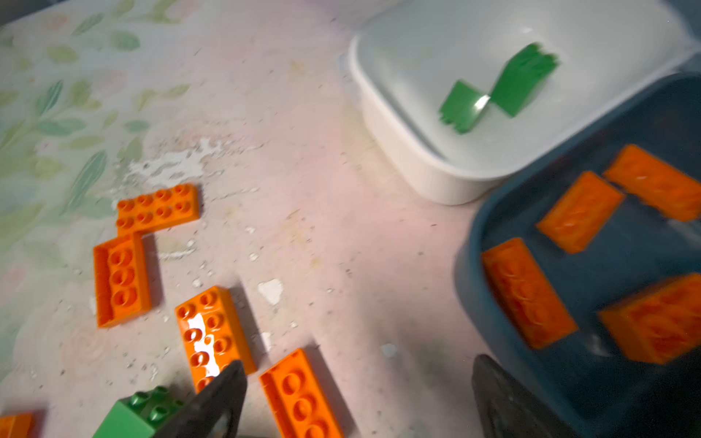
Operator: Sweeping sideways from the photo's centre, which direction gets you to the edge without ever passing the small orange brick near 169,207, right or left?
Robot: right
Operator: After swapping the positions of the orange lego near 534,307 and the small orange brick near 169,207 in an editor, which side of the small orange brick near 169,207 is the orange lego near 534,307 on, left or right?
Robot: left
